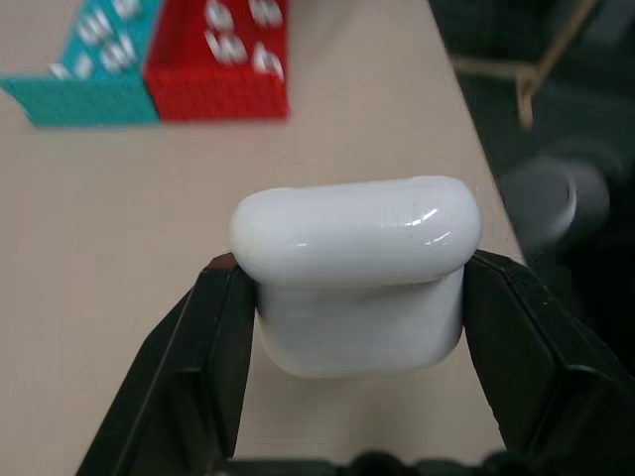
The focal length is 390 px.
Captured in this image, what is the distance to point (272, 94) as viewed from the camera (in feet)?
0.651

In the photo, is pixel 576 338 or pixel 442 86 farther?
pixel 442 86

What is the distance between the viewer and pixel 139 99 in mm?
196

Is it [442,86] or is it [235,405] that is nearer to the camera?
[235,405]

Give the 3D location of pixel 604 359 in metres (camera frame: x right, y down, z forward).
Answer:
(0.045, 0.019, 0.060)

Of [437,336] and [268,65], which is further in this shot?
[268,65]

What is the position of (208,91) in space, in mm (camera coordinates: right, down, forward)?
(-54, -74, 195)

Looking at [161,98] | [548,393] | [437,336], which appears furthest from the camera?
[161,98]

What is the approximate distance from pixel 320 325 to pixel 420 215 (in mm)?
34

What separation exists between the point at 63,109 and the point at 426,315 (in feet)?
0.687

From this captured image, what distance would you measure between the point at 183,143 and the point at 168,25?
0.082m

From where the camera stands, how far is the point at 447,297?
3.36 inches

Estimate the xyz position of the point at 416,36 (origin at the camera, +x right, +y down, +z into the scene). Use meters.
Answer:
(0.062, -0.128, 0.244)

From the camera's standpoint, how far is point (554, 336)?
62 millimetres

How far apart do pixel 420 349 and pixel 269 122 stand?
6.08 inches

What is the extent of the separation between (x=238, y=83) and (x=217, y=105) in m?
0.018

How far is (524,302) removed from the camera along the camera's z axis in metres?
0.068

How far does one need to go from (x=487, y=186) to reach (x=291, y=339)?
137 mm

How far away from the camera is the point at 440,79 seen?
0.225 m

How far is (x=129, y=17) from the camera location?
240 millimetres

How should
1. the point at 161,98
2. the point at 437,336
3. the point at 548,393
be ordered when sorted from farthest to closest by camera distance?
the point at 161,98 > the point at 437,336 > the point at 548,393

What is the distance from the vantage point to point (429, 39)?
0.244m

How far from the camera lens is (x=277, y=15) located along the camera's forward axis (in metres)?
0.251
